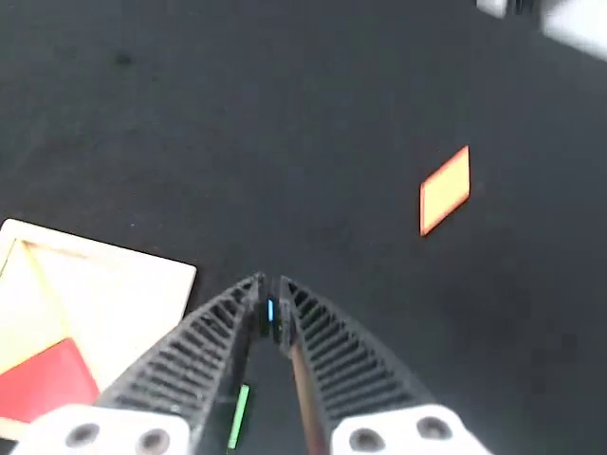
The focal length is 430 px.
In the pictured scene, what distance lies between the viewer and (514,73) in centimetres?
34.6

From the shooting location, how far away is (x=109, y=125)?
0.289m

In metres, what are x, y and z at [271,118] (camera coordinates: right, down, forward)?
(-0.029, -0.078, 0.307)

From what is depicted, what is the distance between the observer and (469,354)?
29.1 centimetres

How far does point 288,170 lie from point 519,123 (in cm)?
18.6

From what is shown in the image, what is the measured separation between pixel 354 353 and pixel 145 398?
4.3 cm

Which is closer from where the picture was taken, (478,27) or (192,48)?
(192,48)

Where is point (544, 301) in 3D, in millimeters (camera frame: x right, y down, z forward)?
(165, 53, 306)

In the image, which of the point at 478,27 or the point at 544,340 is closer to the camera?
the point at 544,340

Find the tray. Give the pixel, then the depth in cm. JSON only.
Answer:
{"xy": [115, 285], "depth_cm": 26.8}

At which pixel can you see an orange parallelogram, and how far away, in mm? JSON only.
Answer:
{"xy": [445, 189], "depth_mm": 314}

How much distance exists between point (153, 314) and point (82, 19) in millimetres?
214

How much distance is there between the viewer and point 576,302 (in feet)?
1.016

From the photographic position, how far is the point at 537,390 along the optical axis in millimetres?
293

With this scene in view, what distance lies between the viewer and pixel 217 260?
0.920 feet

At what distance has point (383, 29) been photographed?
13.31 inches

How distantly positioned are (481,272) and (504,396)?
0.084 m

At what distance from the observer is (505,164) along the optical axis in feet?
1.070

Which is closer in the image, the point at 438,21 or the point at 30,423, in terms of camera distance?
the point at 30,423
